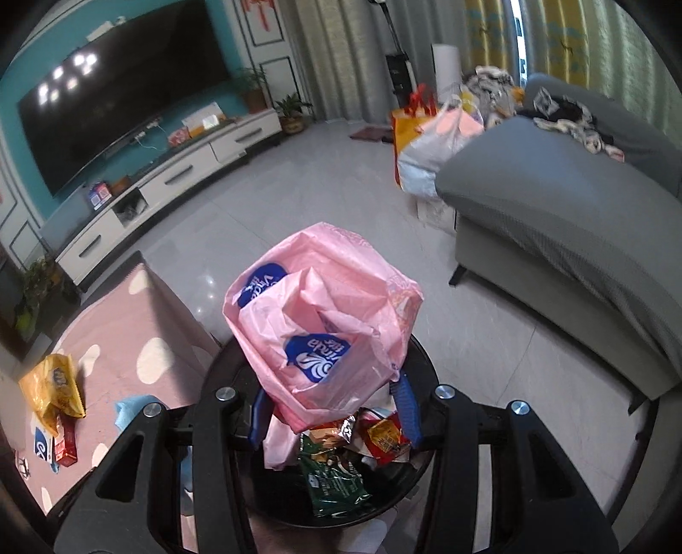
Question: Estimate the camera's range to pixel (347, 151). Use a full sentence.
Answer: The estimated depth of pixel (347, 151) from the camera is 1605 millimetres.

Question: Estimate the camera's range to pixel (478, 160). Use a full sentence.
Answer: The estimated depth of pixel (478, 160) from the camera is 490 millimetres.

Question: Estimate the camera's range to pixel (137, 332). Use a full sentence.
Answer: The estimated depth of pixel (137, 332) from the camera is 303 millimetres.

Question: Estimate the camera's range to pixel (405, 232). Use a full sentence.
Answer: The estimated depth of pixel (405, 232) from the camera is 955 millimetres.

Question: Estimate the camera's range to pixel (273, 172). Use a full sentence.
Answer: The estimated depth of pixel (273, 172) from the camera is 1608 millimetres.

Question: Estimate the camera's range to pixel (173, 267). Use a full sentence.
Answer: The estimated depth of pixel (173, 267) from the camera is 1143 millimetres.

